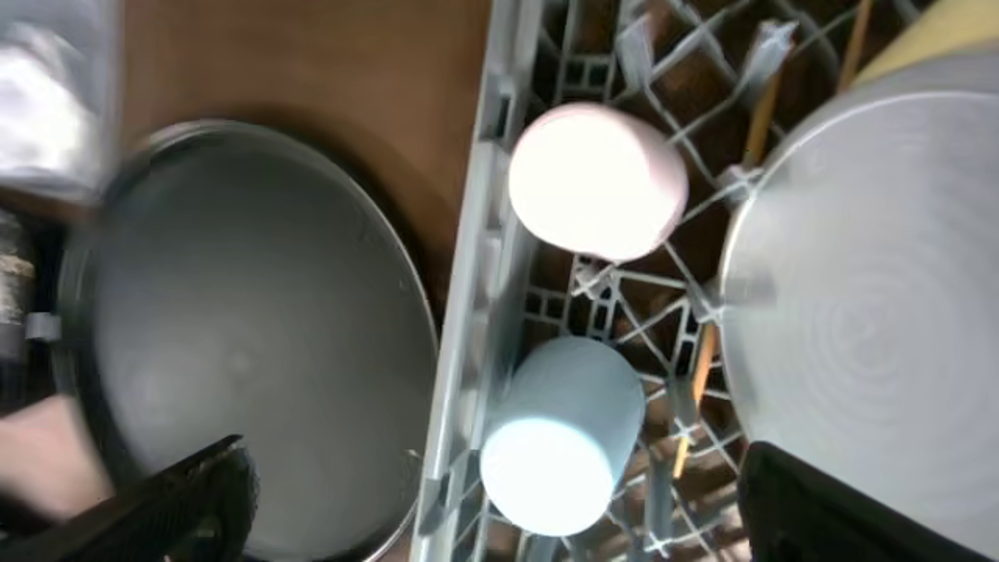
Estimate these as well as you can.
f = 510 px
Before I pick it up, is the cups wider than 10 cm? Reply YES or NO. NO
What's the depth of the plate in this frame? 17.3 cm
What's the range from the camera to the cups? 21.4 cm
